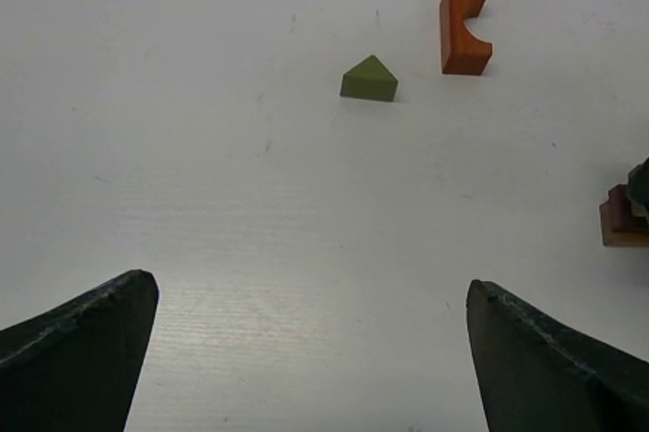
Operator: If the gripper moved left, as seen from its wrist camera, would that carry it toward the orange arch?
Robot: No.
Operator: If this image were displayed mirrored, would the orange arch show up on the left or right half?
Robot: Left.
